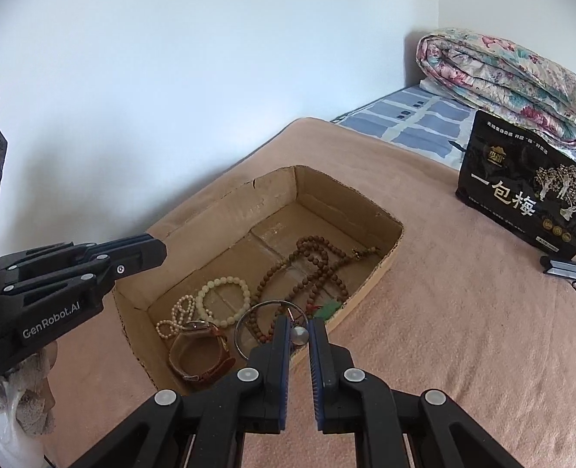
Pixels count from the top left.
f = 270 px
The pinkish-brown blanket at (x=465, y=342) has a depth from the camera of twenty-one centimetres.
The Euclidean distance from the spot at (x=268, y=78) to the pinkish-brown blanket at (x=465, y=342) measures fifty-one centimetres.
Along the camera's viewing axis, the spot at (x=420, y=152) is forty-seven centimetres out.
